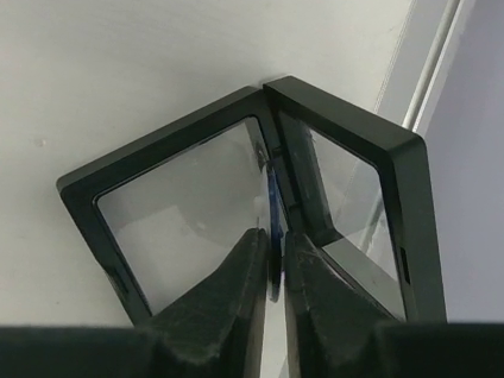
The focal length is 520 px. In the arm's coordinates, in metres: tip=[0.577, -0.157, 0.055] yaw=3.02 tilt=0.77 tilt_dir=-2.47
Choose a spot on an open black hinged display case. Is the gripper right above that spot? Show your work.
Open black hinged display case: at (81, 193)
Going straight down, the gripper lands at: (215, 197)
Gap right in the image ≈ -0.044 m
Gap up in the image ≈ 0.013 m
Image right, in the arm's axes = (cos(yaw), sin(yaw)) = (cos(3.02), sin(3.02)) = (-0.993, 0.121)
Image up, in the arm's axes = (-sin(yaw), cos(yaw)) = (-0.121, -0.993)
Move = gap right * image right + gap up * image up = -0.044 * (-0.993, 0.121) + 0.013 * (-0.121, -0.993) = (0.042, -0.018) m
Goal = tip + move = (0.577, -0.157) + (0.042, -0.018) = (0.619, -0.175) m
Length of the move = sqrt(0.042^2 + (-0.018)^2) = 0.046 m
Lined up (within 0.02 m)? 0.046 >= 0.02, so no
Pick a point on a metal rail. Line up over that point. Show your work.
Metal rail: at (432, 21)
Going straight down, the gripper lands at: (215, 197)
Gap right in the image ≈ 0.124 m
Gap up in the image ≈ 0.052 m
Image right, in the arm's axes = (cos(yaw), sin(yaw)) = (cos(3.02), sin(3.02)) = (-0.993, 0.121)
Image up, in the arm's axes = (-sin(yaw), cos(yaw)) = (-0.121, -0.993)
Move = gap right * image right + gap up * image up = 0.124 * (-0.993, 0.121) + 0.052 * (-0.121, -0.993) = (-0.129, -0.037) m
Goal = tip + move = (0.577, -0.157) + (-0.129, -0.037) = (0.448, -0.194) m
Length of the move = sqrt((-0.129)^2 + (-0.037)^2) = 0.134 m
Lined up to begin with (within 0.02 m)? 0.134 >= 0.02, so no
